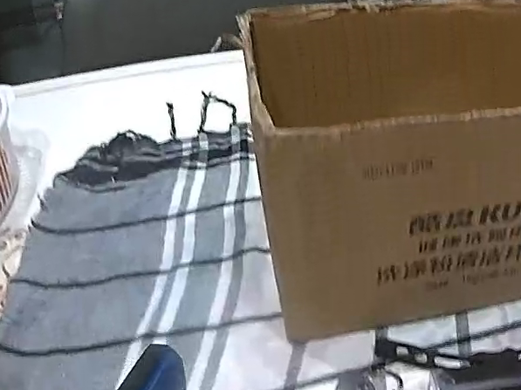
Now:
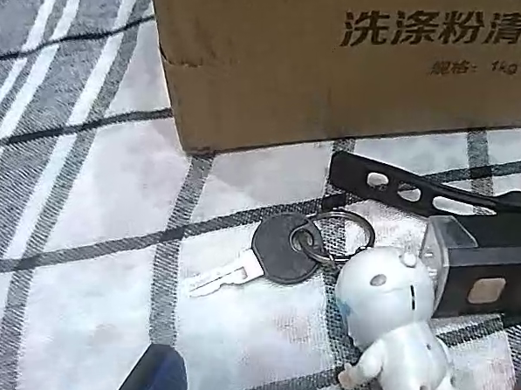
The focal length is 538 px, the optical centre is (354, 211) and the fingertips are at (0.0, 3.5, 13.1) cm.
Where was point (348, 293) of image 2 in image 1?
out of view
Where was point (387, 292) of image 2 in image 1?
out of view
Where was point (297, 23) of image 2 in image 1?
[353, 278]
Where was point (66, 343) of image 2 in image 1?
out of view
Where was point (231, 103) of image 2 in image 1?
[318, 316]
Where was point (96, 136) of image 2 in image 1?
[230, 332]
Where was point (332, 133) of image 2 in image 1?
[375, 325]
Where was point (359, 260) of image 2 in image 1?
out of view
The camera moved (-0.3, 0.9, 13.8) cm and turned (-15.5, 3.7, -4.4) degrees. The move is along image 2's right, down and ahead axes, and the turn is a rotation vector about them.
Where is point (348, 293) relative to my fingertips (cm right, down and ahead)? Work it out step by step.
Match in image 1: out of view, so can't triangulate
Depth by eye ~ 13.9 cm
Right of the camera = (x - centre x) * depth / focal length = (348 - 354) * 13.9 / 538 = -0.2 cm
Down from the camera = (y - centre y) * depth / focal length = (293 - 211) * 13.9 / 538 = 2.1 cm
From the fingertips = (right, down, depth) - fingertips = (-0.2, 2.1, 13.9) - (0.0, 3.5, 13.1) = (-0.2, -1.4, 0.8) cm
Would closing now pinch that exact spot? maybe
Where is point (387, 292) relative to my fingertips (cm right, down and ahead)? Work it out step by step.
Match in image 1: out of view, so can't triangulate
Depth by eye ~ 13.5 cm
Right of the camera = (x - centre x) * depth / focal length = (387 - 354) * 13.5 / 538 = 0.8 cm
Down from the camera = (y - centre y) * depth / focal length = (292 - 211) * 13.5 / 538 = 2.0 cm
From the fingertips = (right, down, depth) - fingertips = (0.8, 2.0, 13.5) - (0.0, 3.5, 13.1) = (0.8, -1.5, 0.4) cm
Would closing now pinch that exact spot? maybe
